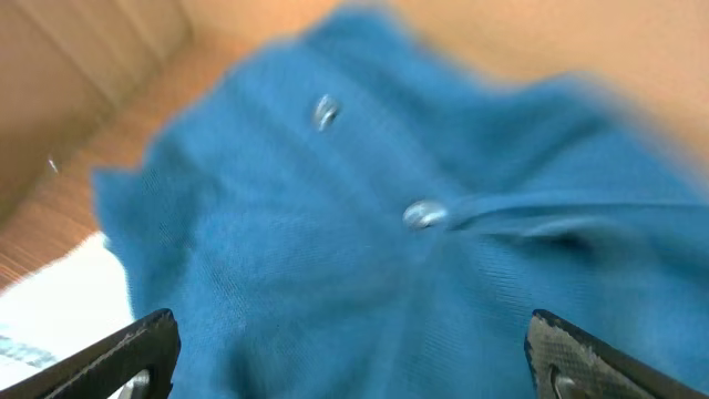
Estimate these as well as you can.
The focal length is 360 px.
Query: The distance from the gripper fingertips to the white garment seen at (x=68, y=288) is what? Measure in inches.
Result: 7.1 inches
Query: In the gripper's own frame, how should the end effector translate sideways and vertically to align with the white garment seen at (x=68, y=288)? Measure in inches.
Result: left: 6.0 inches, down: 2.1 inches
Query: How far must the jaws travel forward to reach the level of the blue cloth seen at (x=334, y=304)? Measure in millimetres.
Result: 68 millimetres
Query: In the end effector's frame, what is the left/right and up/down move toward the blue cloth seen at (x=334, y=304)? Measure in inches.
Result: left: 0.4 inches, down: 2.1 inches
